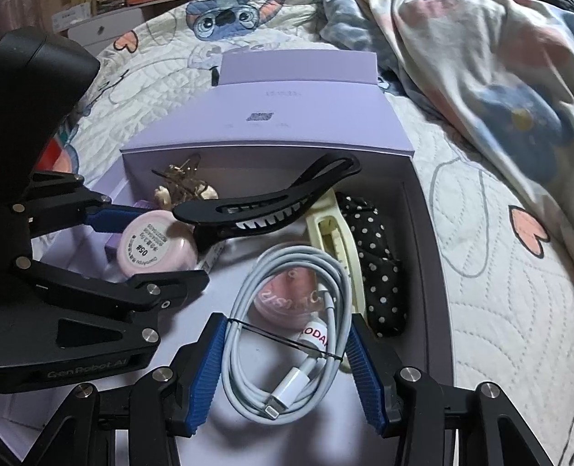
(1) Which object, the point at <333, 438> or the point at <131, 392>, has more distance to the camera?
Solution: The point at <333, 438>
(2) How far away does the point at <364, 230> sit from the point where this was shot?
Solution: About 16.1cm
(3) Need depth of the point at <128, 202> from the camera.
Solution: About 21.0cm
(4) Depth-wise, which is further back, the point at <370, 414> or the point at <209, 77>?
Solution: The point at <209, 77>
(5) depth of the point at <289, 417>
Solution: About 8.6cm
